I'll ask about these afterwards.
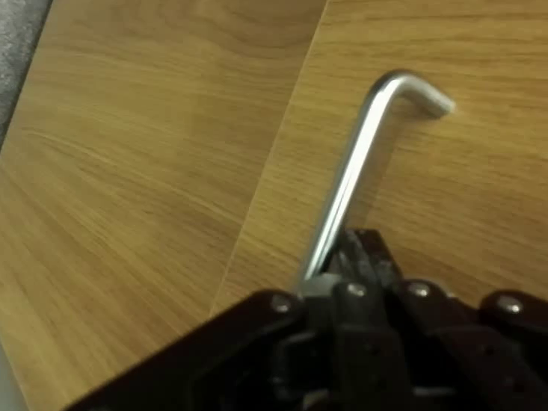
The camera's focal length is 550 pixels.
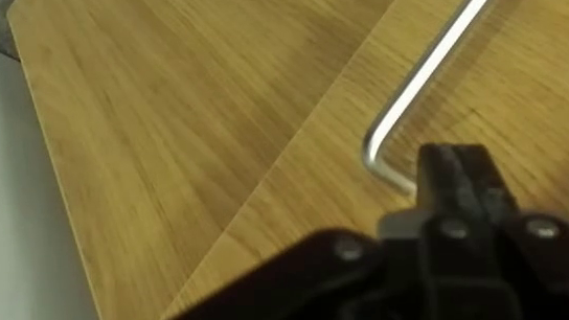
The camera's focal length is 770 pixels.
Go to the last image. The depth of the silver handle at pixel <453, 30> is 276 mm.
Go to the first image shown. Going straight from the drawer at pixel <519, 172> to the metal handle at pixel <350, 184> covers 51 mm.
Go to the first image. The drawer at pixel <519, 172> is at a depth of 168 mm.
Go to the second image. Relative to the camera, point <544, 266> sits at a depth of 118 mm.
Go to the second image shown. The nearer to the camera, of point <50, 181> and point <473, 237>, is point <473, 237>.
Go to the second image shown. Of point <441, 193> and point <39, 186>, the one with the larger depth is point <39, 186>.
